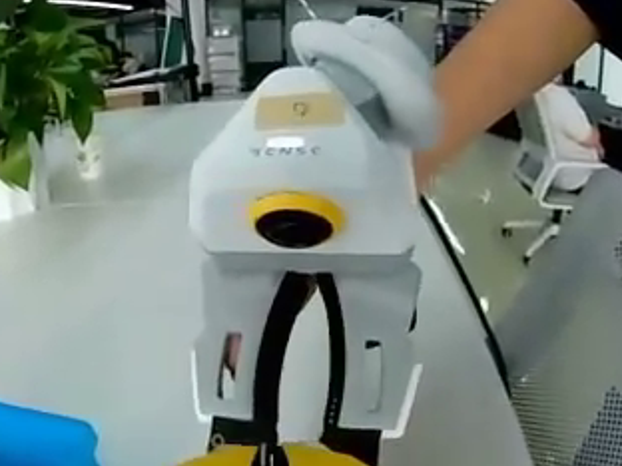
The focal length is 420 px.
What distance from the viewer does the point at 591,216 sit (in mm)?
248

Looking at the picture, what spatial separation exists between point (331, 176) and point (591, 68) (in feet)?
20.705

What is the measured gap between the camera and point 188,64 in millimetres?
1788

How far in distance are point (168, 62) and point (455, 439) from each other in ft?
6.347

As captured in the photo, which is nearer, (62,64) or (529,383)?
(529,383)

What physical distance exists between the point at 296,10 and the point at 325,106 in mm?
5834

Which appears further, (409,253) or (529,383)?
(529,383)

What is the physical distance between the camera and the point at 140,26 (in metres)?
4.841

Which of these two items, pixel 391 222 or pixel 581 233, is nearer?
pixel 391 222

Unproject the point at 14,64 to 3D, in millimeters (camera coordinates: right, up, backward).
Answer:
(-363, 222, -402)

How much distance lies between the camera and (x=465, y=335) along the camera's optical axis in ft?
1.015

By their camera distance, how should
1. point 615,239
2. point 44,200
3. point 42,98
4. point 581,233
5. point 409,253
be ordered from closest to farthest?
point 409,253, point 615,239, point 581,233, point 42,98, point 44,200

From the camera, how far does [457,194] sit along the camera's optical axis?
2.954 meters

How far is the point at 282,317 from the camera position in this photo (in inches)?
6.31

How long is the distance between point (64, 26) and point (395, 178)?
1.872ft

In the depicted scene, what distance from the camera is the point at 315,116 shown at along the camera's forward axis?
11.3cm

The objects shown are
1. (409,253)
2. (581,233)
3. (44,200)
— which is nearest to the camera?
(409,253)

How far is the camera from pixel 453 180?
3.237 meters

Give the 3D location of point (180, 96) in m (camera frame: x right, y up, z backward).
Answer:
(-0.674, 0.732, -2.071)

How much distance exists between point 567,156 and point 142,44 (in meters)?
5.184

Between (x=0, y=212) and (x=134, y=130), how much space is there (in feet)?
2.207

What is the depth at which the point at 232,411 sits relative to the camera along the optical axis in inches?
5.69

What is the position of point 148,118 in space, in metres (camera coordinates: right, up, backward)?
(-0.546, 0.400, -1.327)
